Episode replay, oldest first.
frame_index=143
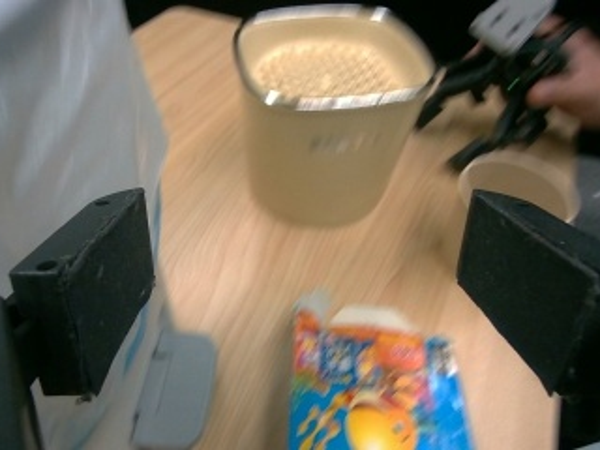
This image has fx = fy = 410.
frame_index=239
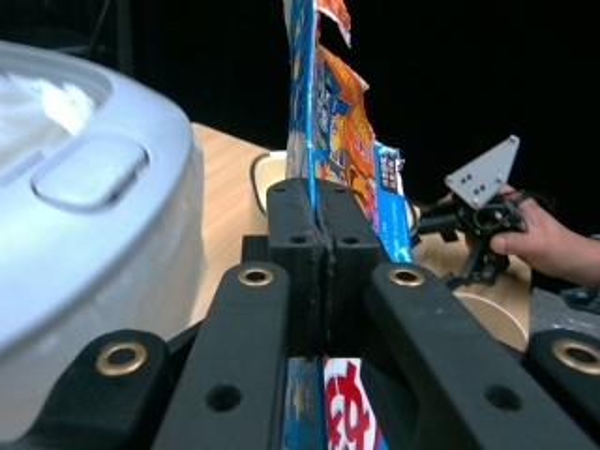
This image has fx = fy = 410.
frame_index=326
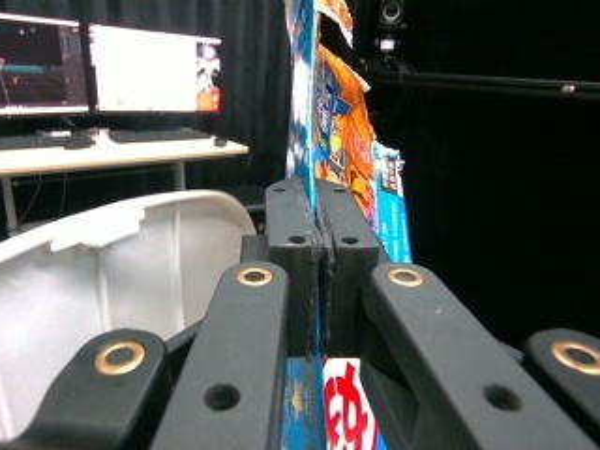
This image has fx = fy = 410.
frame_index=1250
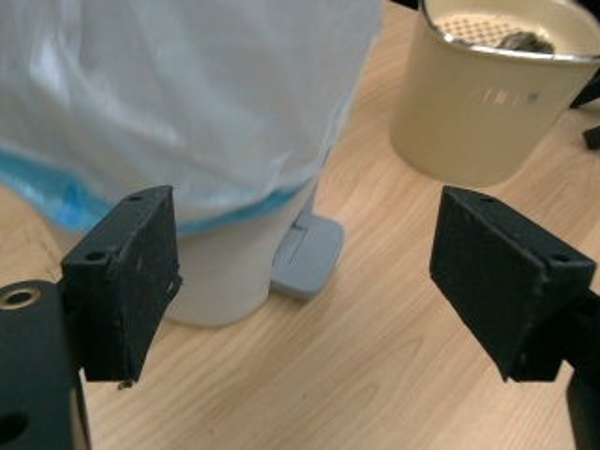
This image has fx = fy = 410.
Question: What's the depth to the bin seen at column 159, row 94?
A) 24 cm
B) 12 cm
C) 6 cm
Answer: B) 12 cm

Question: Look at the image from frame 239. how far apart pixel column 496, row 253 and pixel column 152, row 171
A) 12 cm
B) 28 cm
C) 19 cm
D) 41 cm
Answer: D) 41 cm

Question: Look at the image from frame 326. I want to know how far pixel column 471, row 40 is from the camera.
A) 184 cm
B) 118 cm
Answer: B) 118 cm

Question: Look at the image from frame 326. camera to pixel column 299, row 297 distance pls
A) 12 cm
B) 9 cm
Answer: B) 9 cm

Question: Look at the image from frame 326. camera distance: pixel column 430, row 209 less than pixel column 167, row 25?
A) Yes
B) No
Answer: A) Yes

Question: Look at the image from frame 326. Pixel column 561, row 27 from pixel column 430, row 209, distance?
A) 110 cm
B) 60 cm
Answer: B) 60 cm

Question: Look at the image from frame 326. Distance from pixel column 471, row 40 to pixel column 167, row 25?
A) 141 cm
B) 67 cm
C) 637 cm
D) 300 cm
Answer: A) 141 cm

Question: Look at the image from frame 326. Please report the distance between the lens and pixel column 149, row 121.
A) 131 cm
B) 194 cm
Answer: B) 194 cm

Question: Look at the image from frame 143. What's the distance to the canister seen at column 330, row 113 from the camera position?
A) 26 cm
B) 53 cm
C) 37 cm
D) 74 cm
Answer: A) 26 cm

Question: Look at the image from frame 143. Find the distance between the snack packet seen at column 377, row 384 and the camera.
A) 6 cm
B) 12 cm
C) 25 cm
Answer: C) 25 cm

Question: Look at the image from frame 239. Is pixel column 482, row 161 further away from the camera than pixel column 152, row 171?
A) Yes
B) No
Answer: A) Yes

